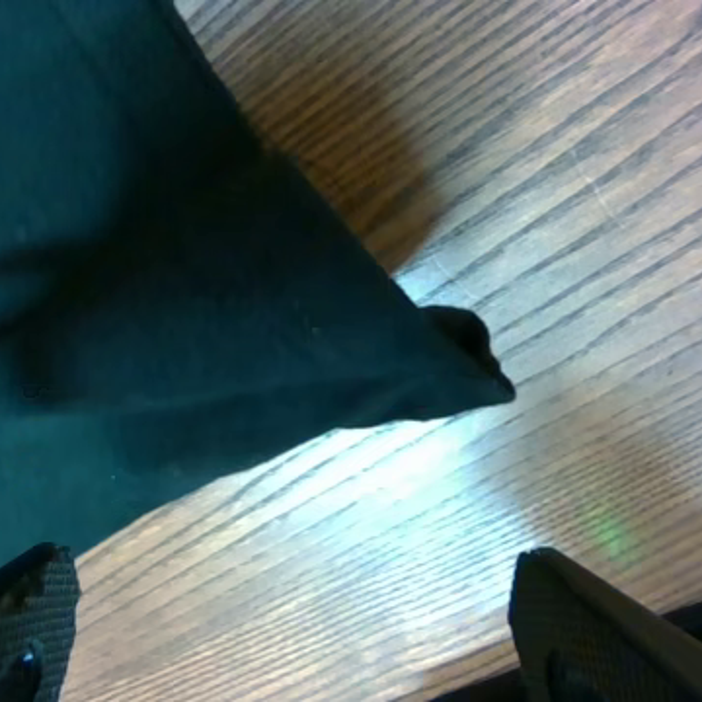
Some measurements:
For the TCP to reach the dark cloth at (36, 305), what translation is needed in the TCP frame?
6.7 centimeters left, 1.3 centimeters up, 8.2 centimeters forward
